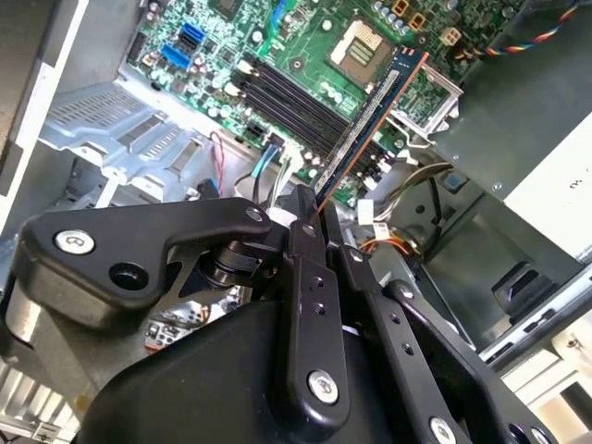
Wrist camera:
How much farther off is the surface at (547, 354) than the surface at (27, 20)? (in inches) Digits only.
14.8

What's the extra depth of the surface at (499, 115) beyond the surface at (293, 336)? (in inches) Digits only.
7.6

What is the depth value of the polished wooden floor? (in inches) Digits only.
Not in the image.

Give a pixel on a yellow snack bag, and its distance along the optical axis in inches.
Yellow snack bag not visible.

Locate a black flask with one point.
Not in view.

